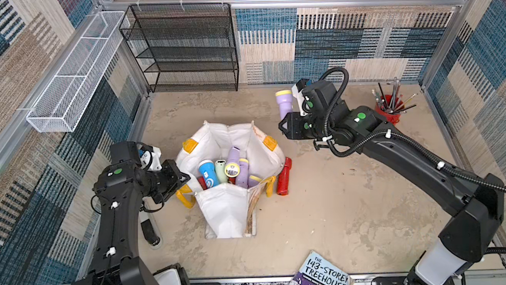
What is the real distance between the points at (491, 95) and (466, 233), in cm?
63.5
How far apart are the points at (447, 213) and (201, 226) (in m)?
0.658
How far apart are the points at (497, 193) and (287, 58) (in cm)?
85.8
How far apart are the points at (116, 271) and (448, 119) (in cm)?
115.5
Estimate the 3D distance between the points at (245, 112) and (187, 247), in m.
0.510
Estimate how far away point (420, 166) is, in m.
0.484
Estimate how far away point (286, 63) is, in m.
1.198
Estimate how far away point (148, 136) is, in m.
1.089
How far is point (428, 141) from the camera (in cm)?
105.4
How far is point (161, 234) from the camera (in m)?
0.853
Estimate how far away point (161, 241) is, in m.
0.841
